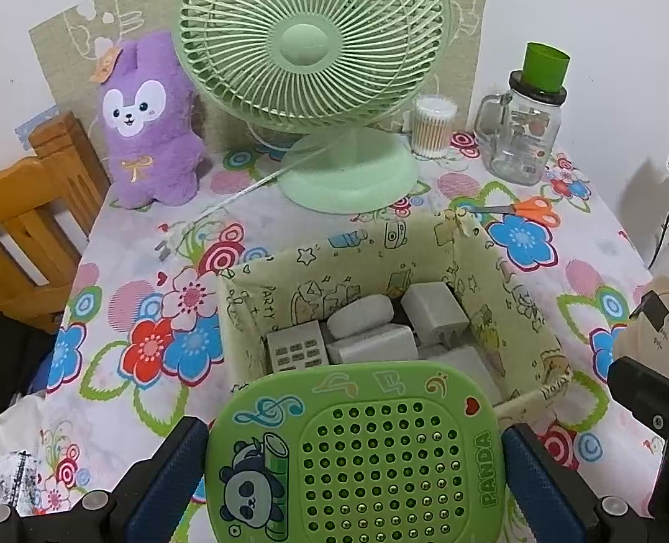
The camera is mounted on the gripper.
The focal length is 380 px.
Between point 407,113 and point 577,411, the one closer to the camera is point 577,411.
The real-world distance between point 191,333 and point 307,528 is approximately 282 mm.
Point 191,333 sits 341 mm from the camera.
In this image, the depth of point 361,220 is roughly 423 mm.
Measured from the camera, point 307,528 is 90 mm away.
